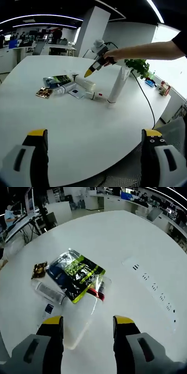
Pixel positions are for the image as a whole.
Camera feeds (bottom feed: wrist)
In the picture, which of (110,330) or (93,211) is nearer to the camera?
(110,330)

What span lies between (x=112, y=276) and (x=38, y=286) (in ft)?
0.654

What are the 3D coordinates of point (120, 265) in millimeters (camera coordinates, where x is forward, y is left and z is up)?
(233, -79, 45)

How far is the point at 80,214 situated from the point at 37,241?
2953mm

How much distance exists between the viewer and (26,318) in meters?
0.164

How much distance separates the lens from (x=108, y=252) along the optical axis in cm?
25.8

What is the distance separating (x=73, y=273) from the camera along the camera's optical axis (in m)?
0.223

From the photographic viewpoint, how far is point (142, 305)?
176 millimetres

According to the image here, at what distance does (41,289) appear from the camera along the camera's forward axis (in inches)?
6.93

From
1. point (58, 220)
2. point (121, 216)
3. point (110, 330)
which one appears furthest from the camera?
point (58, 220)

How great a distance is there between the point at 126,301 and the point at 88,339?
124mm

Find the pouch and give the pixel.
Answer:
(75, 277)

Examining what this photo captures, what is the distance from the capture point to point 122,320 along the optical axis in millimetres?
90

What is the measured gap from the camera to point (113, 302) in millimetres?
185

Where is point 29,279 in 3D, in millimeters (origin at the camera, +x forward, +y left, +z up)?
(227, 225, 5)

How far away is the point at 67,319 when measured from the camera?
0.170m

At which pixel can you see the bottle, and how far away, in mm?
(83, 317), 172 mm

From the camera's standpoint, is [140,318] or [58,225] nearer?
[140,318]

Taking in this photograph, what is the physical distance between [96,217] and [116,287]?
48.4cm
